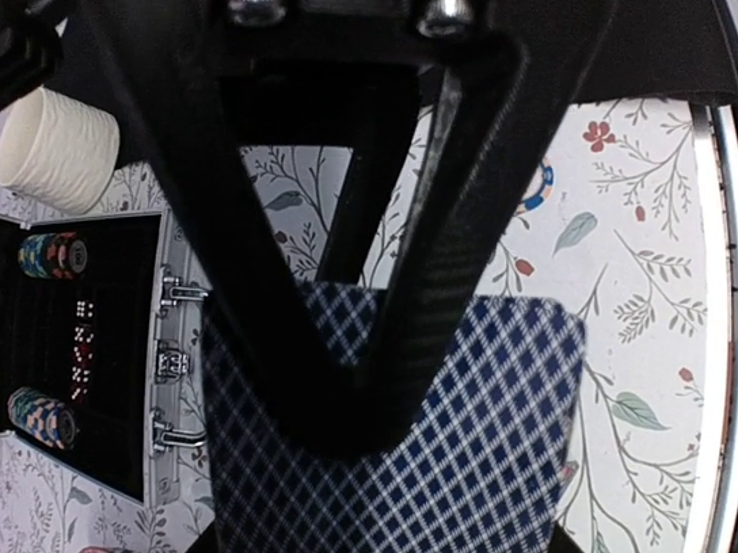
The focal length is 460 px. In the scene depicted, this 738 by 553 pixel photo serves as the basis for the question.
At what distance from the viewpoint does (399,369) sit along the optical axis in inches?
2.40

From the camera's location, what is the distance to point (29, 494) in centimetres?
36.3

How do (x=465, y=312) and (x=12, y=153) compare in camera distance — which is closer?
(x=465, y=312)

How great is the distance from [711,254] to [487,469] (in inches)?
9.04

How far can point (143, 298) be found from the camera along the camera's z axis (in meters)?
0.280

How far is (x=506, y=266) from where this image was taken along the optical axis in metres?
0.235

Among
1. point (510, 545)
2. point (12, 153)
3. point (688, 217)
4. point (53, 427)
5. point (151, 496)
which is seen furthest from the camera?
point (12, 153)

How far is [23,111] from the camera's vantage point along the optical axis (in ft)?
1.036

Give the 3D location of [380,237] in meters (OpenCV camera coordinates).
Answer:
(0.007, -0.022, 0.262)

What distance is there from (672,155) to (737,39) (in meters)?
0.105

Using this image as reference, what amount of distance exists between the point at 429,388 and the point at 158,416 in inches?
10.49

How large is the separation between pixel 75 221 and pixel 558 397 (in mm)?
377

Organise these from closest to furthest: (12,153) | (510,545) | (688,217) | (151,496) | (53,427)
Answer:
1. (510,545)
2. (688,217)
3. (151,496)
4. (53,427)
5. (12,153)

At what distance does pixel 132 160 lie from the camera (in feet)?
1.146

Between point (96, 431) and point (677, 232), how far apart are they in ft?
1.373

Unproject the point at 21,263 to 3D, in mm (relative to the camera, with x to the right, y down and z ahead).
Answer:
(-313, -10, 335)

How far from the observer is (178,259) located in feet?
0.976

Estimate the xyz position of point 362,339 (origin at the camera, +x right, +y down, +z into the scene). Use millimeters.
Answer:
(-1, 9, 64)

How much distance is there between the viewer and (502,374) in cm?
6.1

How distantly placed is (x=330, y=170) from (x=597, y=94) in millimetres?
166

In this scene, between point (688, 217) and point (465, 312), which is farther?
point (688, 217)

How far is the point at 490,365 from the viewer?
62mm
